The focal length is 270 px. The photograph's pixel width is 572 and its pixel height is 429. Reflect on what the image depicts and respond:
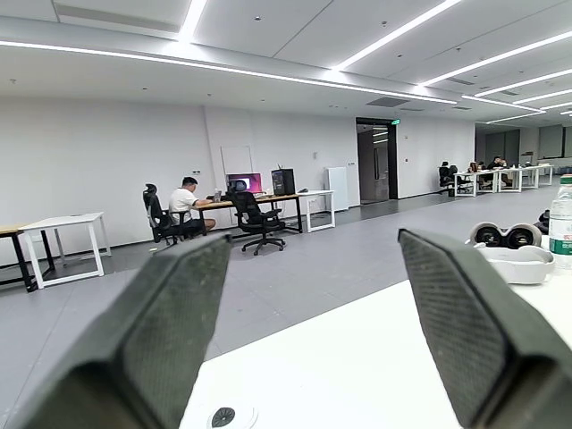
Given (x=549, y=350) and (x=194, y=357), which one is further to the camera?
(x=194, y=357)

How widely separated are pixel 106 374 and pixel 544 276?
75.4 cm

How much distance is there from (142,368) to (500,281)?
0.08 meters

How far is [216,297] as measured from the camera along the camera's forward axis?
0.284ft

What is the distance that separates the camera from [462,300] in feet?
0.21

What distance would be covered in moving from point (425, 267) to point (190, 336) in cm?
6.8

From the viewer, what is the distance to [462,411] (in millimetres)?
65

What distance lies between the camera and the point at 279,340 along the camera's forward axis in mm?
427

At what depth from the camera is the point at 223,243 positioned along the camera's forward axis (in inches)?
3.55

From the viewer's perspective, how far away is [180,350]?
0.07 m

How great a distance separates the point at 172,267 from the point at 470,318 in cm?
7.1

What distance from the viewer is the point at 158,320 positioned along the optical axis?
0.06 m

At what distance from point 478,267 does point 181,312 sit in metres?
0.07

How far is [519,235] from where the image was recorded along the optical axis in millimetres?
756

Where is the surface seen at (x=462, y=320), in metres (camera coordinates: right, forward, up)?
(0.038, 0.063, -0.022)

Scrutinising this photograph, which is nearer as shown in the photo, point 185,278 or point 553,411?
point 553,411

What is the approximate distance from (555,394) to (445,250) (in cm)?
3.4

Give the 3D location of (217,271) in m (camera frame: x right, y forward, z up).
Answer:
(-0.027, 0.087, -0.014)

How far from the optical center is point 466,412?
0.06m

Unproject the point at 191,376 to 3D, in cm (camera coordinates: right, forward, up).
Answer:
(-3.0, 7.4, -4.1)
